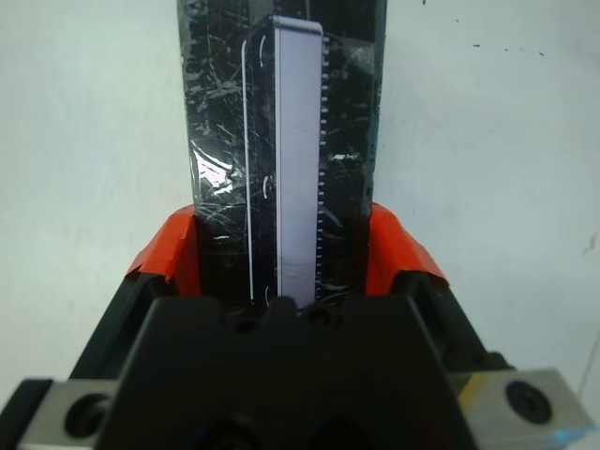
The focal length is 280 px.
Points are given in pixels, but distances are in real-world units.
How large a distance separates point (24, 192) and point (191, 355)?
0.473 feet

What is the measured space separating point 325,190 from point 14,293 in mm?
158

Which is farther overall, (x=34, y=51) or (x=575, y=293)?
(x=575, y=293)

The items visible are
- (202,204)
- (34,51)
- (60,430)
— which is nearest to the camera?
(60,430)

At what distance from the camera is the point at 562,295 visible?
16.4 centimetres

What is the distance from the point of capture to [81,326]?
0.14m

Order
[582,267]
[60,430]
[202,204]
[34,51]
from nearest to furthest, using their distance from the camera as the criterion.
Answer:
[60,430], [202,204], [34,51], [582,267]

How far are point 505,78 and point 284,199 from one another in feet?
0.51

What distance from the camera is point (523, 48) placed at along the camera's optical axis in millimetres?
155

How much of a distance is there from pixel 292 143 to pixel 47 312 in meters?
0.14

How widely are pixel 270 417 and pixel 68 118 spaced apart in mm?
161

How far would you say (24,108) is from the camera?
0.13 meters

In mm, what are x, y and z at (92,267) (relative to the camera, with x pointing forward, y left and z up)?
(138, 93, -16)

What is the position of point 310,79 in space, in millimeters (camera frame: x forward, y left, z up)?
(88, -9, 49)

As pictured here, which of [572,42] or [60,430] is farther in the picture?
[572,42]

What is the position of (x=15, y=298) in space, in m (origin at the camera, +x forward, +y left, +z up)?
(0.136, 0.131, -0.031)

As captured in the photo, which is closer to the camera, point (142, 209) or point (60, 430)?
point (60, 430)

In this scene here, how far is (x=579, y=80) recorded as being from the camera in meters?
0.16

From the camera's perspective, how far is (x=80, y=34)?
0.13 meters

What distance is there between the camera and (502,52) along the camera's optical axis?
0.15 meters

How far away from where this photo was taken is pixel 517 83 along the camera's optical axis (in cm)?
15.5

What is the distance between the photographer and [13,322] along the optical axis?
137mm
